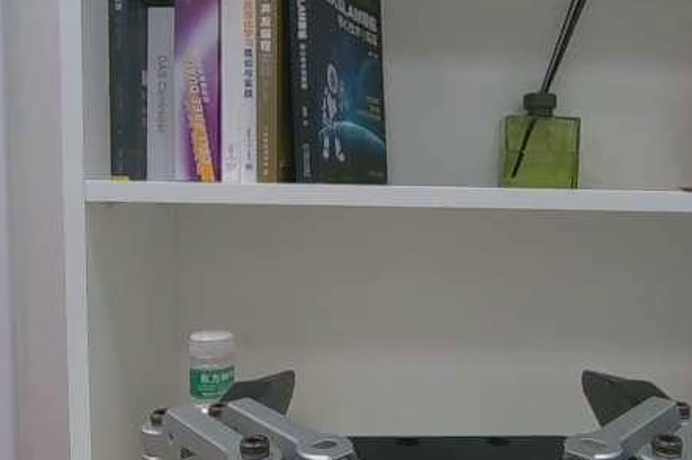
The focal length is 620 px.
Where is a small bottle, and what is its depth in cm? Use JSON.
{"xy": [212, 346], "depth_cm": 56.2}
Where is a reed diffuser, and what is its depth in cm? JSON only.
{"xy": [539, 158], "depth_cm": 73.6}
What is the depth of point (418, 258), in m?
0.78
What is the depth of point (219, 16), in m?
0.58
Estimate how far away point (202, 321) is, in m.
0.77
